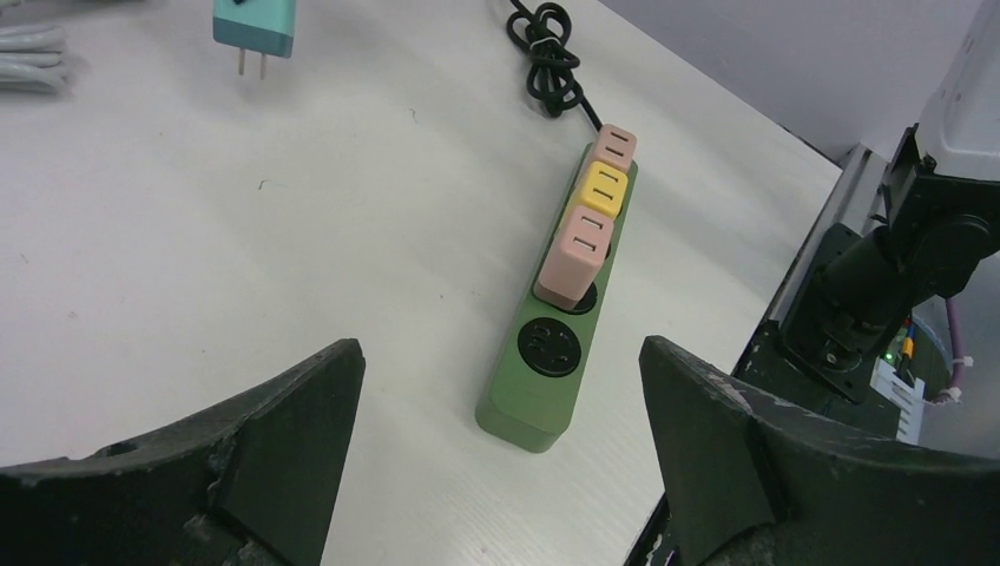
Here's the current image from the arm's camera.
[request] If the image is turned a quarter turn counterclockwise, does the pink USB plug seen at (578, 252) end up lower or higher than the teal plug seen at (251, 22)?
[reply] Higher.
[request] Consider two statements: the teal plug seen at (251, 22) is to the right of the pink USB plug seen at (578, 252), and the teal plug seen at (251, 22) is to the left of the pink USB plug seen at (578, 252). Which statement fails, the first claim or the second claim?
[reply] The first claim.
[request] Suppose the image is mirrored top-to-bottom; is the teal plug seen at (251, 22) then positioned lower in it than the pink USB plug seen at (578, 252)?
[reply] Yes.
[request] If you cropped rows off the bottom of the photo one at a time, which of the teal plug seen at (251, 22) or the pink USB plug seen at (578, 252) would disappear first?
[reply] The pink USB plug.
